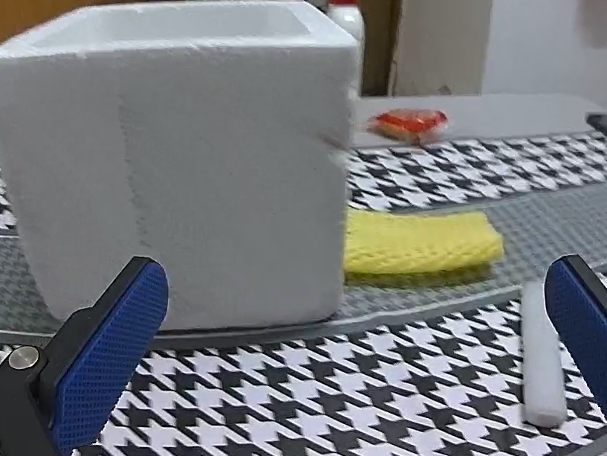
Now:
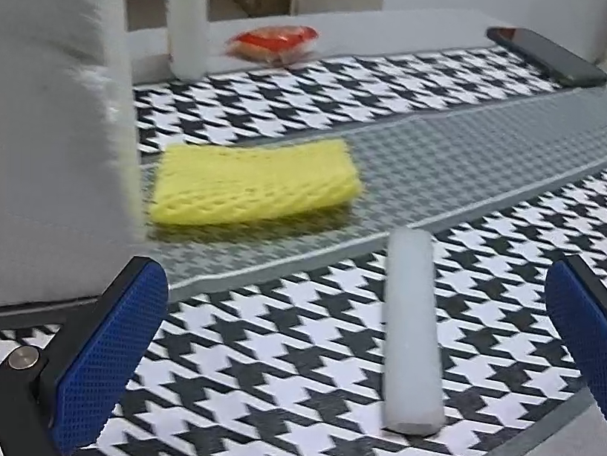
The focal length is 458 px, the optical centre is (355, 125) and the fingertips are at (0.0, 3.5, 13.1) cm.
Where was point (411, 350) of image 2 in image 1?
[542, 369]
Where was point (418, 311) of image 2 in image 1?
[546, 343]
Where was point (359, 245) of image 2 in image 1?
[499, 295]
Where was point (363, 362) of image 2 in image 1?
[507, 377]
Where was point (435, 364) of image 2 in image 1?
[559, 380]
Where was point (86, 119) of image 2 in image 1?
[332, 192]
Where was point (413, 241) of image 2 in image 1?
[539, 293]
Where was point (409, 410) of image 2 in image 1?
[541, 410]
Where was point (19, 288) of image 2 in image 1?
[224, 315]
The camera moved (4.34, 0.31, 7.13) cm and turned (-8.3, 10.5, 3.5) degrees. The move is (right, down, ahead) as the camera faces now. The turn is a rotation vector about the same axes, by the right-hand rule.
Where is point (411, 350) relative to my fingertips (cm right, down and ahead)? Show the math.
In image 1: (542, 369)
Lens distortion: too large to triangulate
Depth: about 16.0 cm
Right of the camera: about 2.2 cm
Down from the camera: about 8.6 cm
From the fingertips = (right, down, depth) - fingertips = (2.2, 8.6, 16.0) - (0.0, 3.5, 13.1) = (2.2, 5.1, 2.9) cm
Would the fingertips close on that exact spot? no
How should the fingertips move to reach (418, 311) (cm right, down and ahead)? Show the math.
In image 1: (546, 343)
Lens distortion: too large to triangulate
Depth: about 17.7 cm
Right of the camera: about 2.6 cm
Down from the camera: about 7.7 cm
From the fingertips = (right, down, depth) - fingertips = (2.6, 7.7, 17.7) - (0.0, 3.5, 13.1) = (2.6, 4.2, 4.6) cm
Would the fingertips close on that exact spot? no
